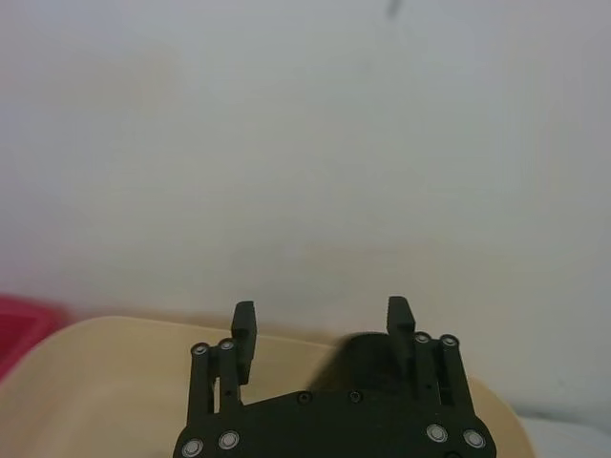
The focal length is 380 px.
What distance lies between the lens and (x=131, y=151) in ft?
0.713

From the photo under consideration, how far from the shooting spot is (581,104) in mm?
168

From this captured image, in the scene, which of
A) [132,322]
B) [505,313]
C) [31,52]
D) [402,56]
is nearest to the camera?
[402,56]

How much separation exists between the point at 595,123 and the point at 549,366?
0.611 feet

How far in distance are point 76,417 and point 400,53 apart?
341 mm

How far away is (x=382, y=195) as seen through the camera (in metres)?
0.211

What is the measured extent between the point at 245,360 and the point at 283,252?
0.365ft

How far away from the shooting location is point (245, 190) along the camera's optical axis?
22.4 cm

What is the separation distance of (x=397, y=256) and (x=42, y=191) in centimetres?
23.5

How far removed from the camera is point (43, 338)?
0.935 feet

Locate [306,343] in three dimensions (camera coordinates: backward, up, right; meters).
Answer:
(-0.277, -0.085, 0.000)

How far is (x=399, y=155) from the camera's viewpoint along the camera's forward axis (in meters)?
0.194

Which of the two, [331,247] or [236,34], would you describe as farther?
[331,247]

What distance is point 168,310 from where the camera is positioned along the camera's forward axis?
304 mm

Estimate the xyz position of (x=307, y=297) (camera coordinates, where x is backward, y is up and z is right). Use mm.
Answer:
(-272, -49, 1)

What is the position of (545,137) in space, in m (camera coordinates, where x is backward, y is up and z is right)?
(-0.179, 0.044, 0.115)

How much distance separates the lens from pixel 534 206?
0.655ft

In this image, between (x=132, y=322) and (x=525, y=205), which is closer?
(x=525, y=205)

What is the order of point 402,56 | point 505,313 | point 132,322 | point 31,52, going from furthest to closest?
1. point 132,322
2. point 505,313
3. point 31,52
4. point 402,56

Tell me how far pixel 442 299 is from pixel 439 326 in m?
0.029

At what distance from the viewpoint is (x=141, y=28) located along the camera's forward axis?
173mm

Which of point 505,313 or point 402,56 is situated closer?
point 402,56

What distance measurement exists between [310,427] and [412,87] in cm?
14.6
